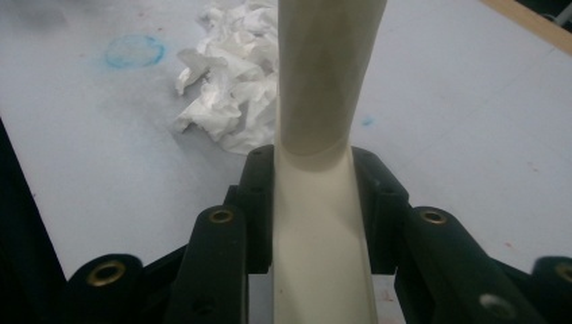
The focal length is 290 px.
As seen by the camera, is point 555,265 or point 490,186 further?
point 490,186

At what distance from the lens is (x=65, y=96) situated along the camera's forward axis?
22.3 cm

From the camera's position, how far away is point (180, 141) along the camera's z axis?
0.698 feet

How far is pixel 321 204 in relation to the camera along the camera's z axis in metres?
0.087

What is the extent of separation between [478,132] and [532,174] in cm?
5.1

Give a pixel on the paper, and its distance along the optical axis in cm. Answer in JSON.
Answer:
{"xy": [232, 101], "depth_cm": 22.1}

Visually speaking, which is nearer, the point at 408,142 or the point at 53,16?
the point at 408,142

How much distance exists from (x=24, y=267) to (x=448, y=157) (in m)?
0.291

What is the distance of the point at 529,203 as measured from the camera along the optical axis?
8.61 inches

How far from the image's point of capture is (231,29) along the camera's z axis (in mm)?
278

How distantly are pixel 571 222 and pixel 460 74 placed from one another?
0.154 meters

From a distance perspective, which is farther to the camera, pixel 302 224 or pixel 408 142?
pixel 408 142

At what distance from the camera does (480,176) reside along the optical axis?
0.743ft

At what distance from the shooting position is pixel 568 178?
0.235 m

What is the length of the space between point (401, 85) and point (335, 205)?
22.1 cm

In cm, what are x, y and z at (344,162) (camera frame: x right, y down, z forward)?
(1.9, 0.0, 9.6)

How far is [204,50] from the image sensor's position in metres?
0.255

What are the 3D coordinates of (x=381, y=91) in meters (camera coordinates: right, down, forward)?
(0.086, -0.063, 0.262)

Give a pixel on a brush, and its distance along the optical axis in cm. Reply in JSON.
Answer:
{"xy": [313, 203], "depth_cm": 8.7}
